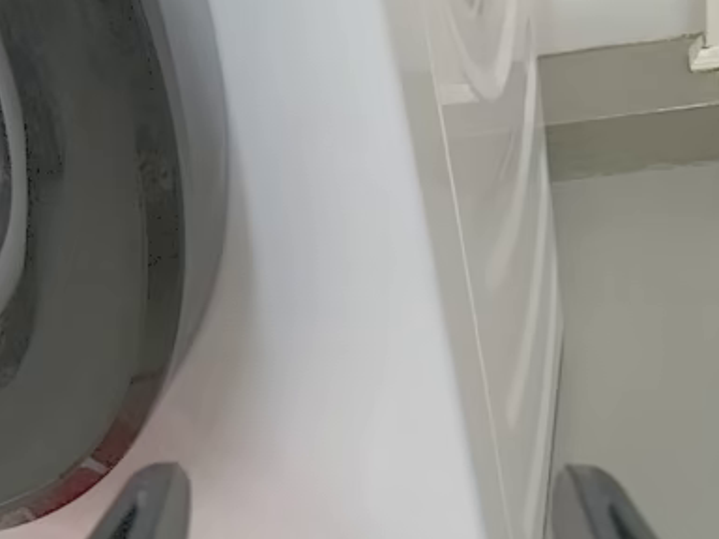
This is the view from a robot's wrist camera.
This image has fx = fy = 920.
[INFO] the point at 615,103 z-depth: 46 inches
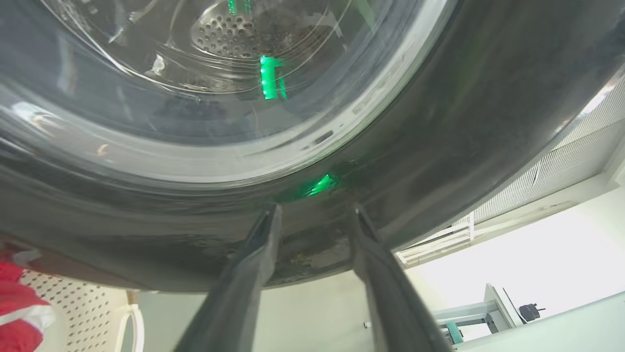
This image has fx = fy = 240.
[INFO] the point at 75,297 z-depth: 13 inches
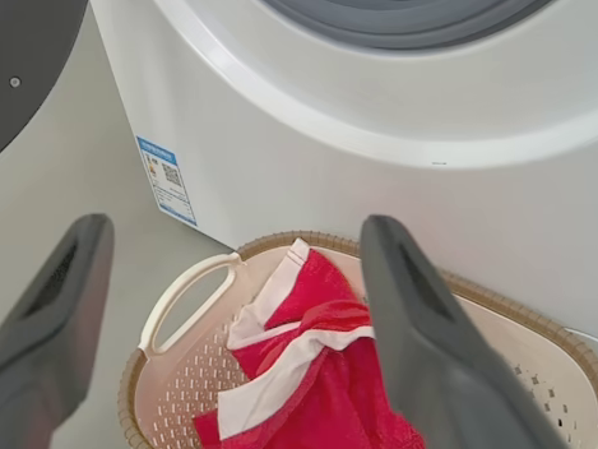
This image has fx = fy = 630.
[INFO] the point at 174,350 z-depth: 19 inches
